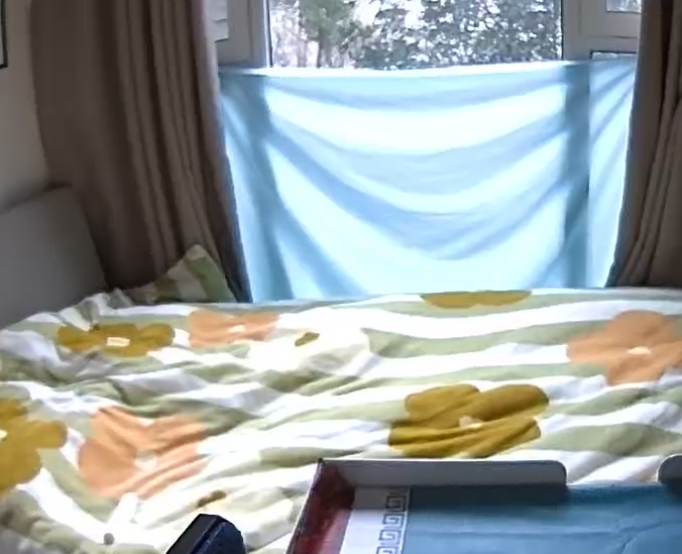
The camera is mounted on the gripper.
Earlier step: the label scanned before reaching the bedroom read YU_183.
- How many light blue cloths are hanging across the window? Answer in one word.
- One
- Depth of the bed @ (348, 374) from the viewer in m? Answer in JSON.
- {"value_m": 1.28}
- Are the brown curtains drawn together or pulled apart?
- Pulled apart to the sides
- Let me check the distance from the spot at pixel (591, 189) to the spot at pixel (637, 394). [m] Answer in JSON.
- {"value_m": 0.80}
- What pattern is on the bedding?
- Large flowers over wavy stripes
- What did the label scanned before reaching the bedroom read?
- The label read YU_183.
